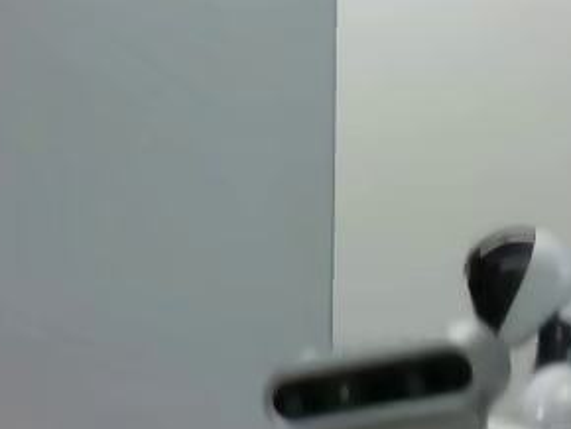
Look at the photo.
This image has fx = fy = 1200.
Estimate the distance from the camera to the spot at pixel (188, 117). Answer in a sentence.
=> Measured from the camera, the spot at pixel (188, 117) is 0.91m away.
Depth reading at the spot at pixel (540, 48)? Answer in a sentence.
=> The estimated depth of the spot at pixel (540, 48) from the camera is 3.42m.
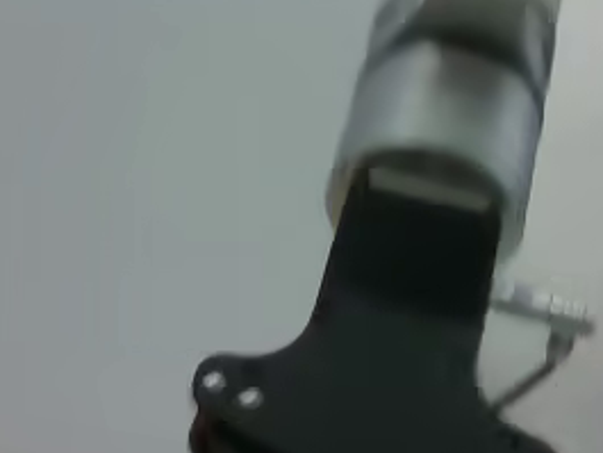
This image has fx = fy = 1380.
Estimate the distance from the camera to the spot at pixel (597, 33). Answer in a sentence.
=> Measured from the camera, the spot at pixel (597, 33) is 2.63m away.
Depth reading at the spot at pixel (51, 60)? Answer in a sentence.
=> The estimated depth of the spot at pixel (51, 60) from the camera is 0.93m.
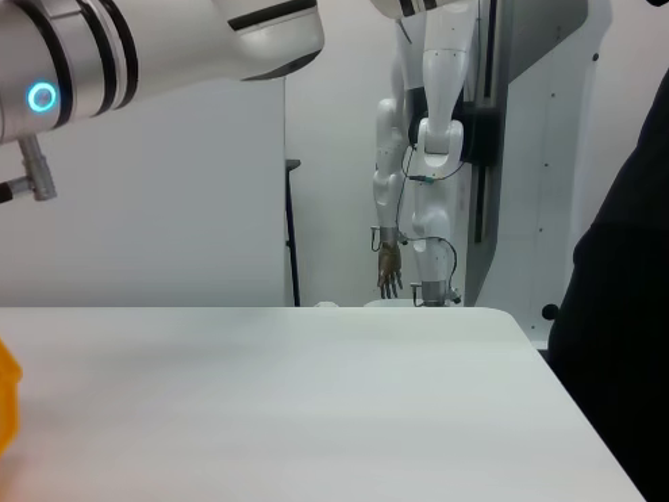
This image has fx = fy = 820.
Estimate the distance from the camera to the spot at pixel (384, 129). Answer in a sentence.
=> Measured from the camera, the spot at pixel (384, 129) is 2.39m away.
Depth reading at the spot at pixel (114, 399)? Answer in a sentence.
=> The estimated depth of the spot at pixel (114, 399) from the camera is 0.60m.
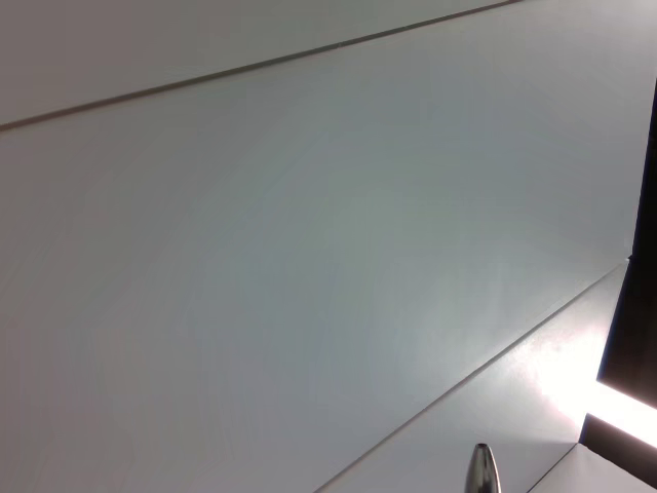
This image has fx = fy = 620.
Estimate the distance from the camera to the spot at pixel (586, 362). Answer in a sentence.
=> Measured from the camera, the spot at pixel (586, 362) is 1.01m away.
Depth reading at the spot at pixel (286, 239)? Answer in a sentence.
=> The estimated depth of the spot at pixel (286, 239) from the camera is 0.47m.
